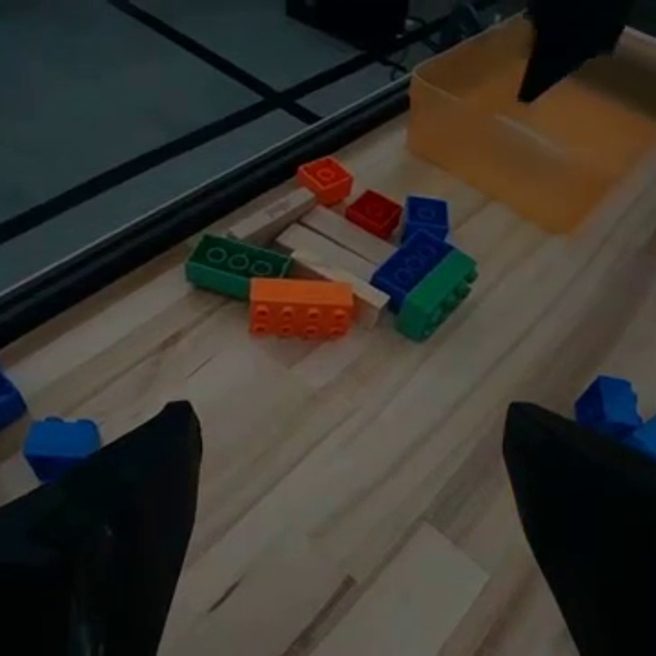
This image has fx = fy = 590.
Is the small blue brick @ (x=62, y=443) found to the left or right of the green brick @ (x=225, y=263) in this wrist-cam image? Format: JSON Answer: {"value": "left"}
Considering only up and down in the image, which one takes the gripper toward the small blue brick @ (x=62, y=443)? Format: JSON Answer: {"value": "down"}
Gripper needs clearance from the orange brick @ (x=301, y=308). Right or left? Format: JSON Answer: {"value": "right"}
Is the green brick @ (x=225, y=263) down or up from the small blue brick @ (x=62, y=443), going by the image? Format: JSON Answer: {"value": "up"}
